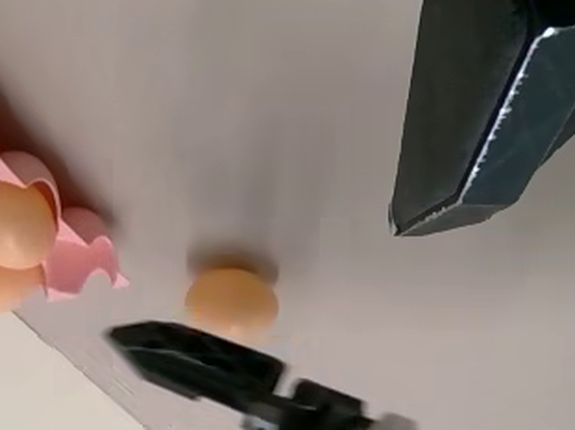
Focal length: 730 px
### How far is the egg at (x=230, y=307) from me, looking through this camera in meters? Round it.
0.37

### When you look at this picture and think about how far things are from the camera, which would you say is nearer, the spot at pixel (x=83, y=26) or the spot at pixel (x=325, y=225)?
spot at pixel (x=83, y=26)

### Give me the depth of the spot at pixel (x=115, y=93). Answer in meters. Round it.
0.31

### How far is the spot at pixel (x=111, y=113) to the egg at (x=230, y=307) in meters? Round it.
0.11

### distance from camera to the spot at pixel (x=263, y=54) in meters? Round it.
0.28

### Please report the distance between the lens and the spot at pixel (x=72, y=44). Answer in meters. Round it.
0.29

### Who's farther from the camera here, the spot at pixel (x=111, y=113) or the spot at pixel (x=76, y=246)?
spot at pixel (x=76, y=246)

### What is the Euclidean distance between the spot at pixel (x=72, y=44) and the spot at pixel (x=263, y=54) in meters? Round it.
0.08

